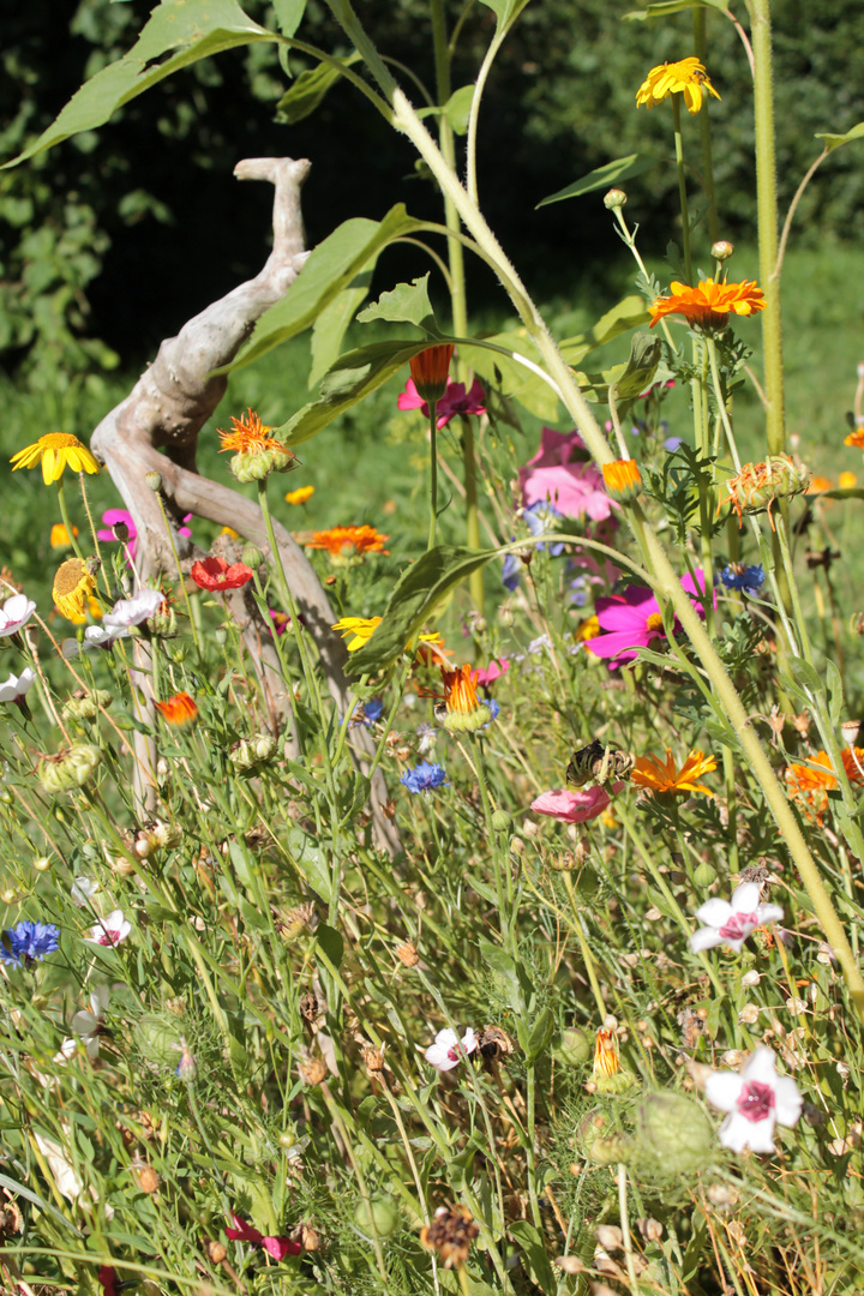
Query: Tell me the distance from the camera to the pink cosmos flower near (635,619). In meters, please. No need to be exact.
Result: 0.81
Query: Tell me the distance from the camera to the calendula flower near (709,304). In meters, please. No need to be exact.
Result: 0.65
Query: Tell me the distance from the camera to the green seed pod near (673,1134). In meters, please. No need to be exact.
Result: 0.50
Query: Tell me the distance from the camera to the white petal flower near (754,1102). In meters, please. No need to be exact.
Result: 0.51
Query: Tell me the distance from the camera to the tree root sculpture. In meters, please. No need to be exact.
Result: 0.88
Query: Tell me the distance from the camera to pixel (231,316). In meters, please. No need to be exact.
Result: 0.83
